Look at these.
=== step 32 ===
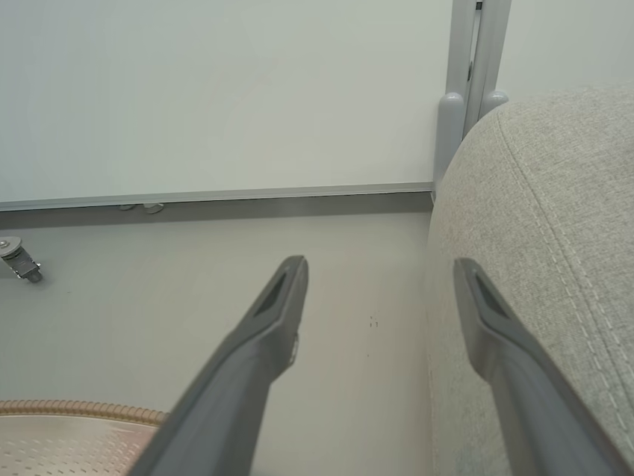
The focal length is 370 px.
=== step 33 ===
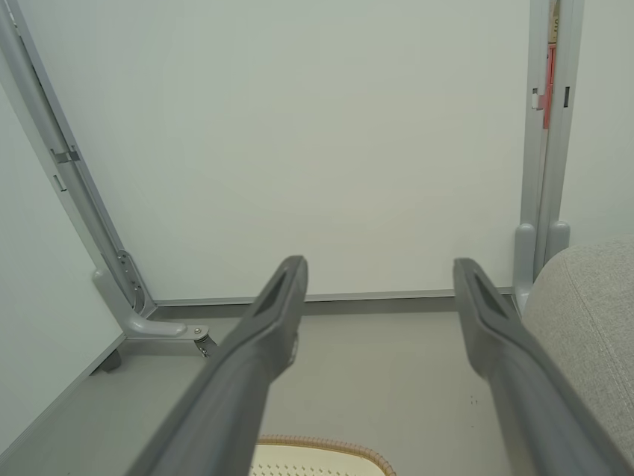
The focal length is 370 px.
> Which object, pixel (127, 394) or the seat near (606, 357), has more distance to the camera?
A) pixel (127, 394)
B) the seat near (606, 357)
A)
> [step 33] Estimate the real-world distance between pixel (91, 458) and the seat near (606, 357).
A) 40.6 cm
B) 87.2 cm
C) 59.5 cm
B)
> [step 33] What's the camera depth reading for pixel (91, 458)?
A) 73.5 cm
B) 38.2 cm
A)
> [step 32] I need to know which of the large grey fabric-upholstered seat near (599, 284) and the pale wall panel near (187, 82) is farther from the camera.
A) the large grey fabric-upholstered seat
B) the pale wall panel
B)
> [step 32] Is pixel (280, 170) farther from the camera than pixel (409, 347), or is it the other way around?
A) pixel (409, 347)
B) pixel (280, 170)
B)
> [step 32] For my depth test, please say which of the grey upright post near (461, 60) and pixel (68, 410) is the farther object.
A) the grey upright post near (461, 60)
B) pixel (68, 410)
A)
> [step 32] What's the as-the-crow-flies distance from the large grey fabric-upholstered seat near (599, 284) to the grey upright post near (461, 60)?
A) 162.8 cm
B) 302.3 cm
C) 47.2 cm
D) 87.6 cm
C)
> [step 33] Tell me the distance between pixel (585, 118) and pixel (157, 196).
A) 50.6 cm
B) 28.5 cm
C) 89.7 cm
C)
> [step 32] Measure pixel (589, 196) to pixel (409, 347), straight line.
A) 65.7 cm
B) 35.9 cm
B)
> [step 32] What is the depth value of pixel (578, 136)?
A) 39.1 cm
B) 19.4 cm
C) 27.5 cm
B)
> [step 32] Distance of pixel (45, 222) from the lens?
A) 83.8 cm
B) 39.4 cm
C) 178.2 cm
A)
